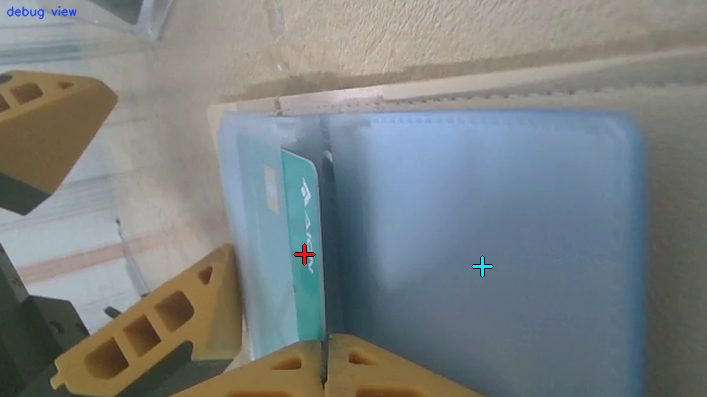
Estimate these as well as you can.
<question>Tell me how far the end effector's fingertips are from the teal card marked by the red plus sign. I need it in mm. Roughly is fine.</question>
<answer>23 millimetres</answer>
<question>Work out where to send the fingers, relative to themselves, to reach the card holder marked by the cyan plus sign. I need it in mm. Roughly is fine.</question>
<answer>right by 23 millimetres, up by 30 millimetres, back by 10 millimetres</answer>
